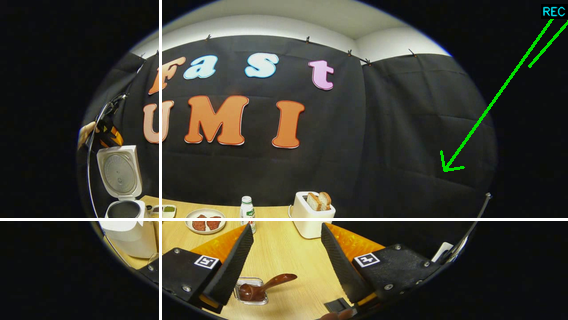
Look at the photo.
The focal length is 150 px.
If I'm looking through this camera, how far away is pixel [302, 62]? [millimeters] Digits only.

704

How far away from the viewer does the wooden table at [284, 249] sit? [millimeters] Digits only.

422

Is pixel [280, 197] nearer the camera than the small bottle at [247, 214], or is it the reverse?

small bottle at [247, 214]

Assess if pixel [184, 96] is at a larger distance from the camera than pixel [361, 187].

no

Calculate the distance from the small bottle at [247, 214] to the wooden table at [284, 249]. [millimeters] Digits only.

200

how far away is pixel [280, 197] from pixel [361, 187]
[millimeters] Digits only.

576

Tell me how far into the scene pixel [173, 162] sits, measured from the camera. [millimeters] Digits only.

674

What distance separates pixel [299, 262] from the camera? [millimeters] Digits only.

347

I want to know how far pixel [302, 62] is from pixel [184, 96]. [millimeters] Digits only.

782

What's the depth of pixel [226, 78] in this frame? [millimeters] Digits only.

634

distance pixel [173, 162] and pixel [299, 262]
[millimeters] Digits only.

880

